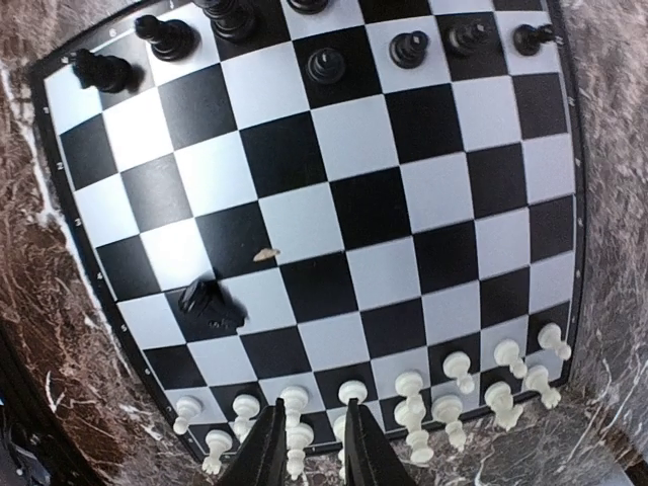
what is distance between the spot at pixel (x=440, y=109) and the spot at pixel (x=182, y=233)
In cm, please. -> Approximately 12.9 centimetres
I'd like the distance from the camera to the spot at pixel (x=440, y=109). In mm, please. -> Approximately 136 millimetres
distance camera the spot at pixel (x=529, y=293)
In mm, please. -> Approximately 164 millimetres
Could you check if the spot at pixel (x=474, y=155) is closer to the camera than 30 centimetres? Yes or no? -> Yes
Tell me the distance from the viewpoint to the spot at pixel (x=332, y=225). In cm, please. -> Approximately 15.3 centimetres
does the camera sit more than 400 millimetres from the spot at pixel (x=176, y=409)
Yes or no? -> No
